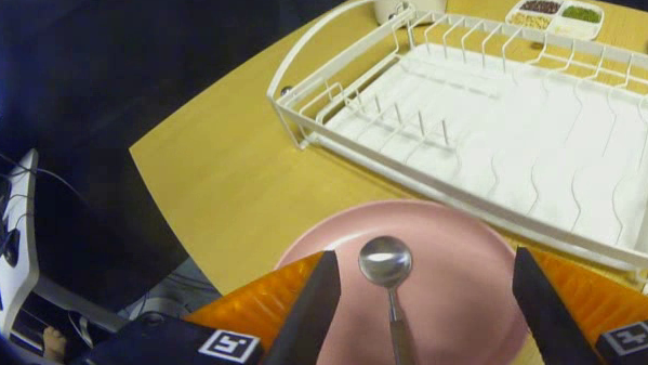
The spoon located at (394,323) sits 0.238 m from the camera.
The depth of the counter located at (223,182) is 0.424 m.
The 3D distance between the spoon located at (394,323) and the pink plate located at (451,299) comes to 0.046 m.
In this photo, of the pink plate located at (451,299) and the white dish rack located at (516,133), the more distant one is the white dish rack.
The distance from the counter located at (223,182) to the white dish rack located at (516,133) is 0.337 m.
